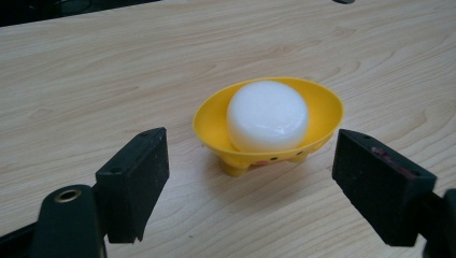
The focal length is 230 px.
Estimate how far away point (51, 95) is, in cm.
26.2
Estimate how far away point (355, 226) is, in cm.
19.8
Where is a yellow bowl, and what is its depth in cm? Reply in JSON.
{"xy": [325, 106], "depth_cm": 21.0}
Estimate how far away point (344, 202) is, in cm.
20.8
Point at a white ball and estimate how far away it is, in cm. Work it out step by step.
Position in the image: (268, 112)
Opposite edges: (227, 116), (308, 116)
Size in the image = 308 - 227 = 81 px
Actual size ≈ 6.3 cm
Distance from the camera = focal length × actual size / size in the image = 230 × 6.3 / 81 = 17.9 cm
